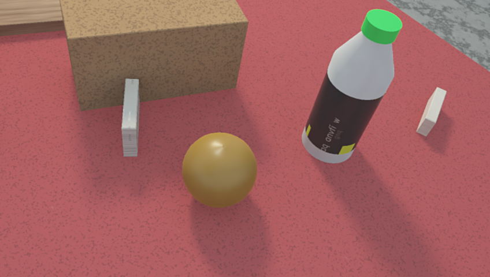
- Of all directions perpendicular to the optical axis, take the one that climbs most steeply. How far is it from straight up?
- 49 degrees
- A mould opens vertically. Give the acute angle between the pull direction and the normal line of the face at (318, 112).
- 90 degrees
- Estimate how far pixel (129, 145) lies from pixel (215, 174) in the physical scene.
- 10.3 cm
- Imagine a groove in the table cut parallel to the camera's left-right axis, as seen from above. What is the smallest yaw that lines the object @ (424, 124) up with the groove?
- 61 degrees
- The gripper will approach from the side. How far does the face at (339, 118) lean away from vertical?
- 0 degrees
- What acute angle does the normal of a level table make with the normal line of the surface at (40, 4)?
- 0 degrees
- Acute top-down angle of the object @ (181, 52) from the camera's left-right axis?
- 21 degrees
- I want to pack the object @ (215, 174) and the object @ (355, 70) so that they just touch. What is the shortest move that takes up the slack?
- 7.9 cm
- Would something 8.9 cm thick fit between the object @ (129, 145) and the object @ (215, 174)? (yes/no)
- no
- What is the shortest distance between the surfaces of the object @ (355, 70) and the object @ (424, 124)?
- 8.5 cm
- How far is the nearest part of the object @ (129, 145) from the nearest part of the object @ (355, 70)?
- 17.2 cm
